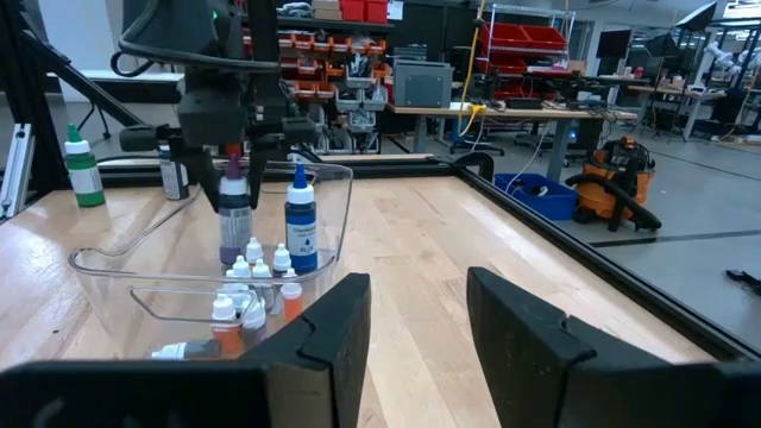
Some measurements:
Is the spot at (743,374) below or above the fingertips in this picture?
below
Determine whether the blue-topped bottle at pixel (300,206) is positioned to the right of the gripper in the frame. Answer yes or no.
no
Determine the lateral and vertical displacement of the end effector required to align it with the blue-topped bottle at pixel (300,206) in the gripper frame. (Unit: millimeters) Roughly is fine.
left by 85mm, down by 58mm
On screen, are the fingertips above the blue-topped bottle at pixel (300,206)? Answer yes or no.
no
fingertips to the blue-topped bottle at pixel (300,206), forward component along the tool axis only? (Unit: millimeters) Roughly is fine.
231mm
